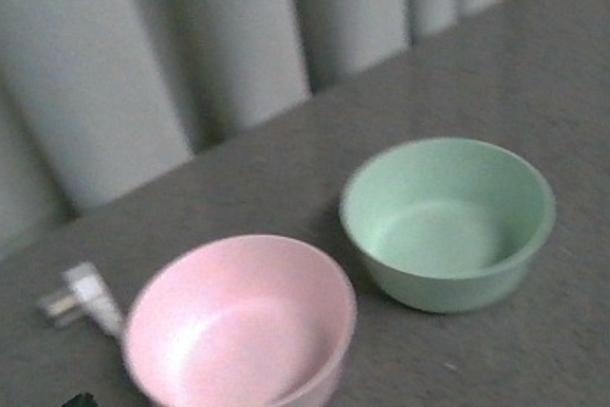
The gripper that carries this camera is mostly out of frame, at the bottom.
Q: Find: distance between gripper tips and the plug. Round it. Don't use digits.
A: Thirty-four centimetres
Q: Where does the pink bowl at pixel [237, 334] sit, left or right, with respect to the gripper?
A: Left
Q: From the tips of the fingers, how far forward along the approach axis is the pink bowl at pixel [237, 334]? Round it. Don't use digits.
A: Twenty-five centimetres
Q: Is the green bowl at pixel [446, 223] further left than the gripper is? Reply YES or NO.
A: NO
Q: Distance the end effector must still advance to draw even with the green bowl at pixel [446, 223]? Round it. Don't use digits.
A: Thirty-two centimetres
